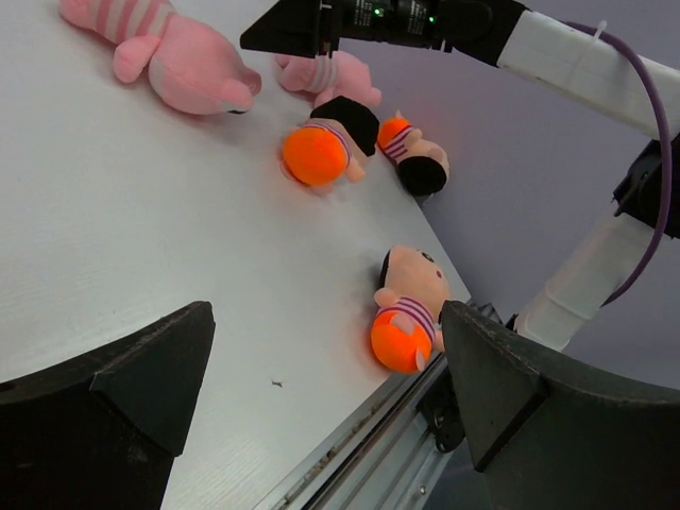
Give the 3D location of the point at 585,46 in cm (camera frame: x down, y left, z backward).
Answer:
(-19.5, -22.1, -37.4)

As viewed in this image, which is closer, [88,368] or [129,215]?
[88,368]

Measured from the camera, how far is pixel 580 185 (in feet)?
2.40

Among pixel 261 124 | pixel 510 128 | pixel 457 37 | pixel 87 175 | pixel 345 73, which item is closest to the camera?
pixel 87 175

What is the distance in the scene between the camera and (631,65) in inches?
14.44

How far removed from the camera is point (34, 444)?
6.3 cm

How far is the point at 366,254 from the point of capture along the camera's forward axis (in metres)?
0.62

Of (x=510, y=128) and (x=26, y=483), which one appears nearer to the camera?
(x=26, y=483)

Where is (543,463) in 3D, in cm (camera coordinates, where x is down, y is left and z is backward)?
(3.7, -3.6, -7.4)

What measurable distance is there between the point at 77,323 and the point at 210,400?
11.7 cm

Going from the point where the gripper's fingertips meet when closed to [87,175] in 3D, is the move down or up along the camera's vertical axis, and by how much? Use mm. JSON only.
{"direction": "up", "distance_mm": 89}

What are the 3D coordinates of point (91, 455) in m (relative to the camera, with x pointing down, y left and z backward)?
(0.036, 0.047, -0.077)

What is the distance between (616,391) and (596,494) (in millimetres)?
16

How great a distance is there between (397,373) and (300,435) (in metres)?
0.19

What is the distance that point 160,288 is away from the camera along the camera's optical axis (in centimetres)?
35.6

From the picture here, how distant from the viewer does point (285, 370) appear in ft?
1.35

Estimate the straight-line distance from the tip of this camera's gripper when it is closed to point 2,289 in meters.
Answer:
0.25

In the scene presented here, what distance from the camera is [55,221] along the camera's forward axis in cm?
31.7

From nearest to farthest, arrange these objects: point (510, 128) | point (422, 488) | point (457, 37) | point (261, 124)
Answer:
point (457, 37) → point (422, 488) → point (261, 124) → point (510, 128)

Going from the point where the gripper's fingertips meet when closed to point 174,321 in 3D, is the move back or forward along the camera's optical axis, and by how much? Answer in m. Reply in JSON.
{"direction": "back", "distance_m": 0.031}

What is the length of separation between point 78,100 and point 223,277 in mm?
211

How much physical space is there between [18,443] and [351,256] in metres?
0.53

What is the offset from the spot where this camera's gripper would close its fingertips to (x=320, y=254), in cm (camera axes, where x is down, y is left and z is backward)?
(-2.5, 2.3, -38.9)

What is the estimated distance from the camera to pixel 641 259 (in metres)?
0.42

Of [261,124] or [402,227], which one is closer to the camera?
[261,124]

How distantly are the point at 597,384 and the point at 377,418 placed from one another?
0.44 meters

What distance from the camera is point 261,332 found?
0.41 meters
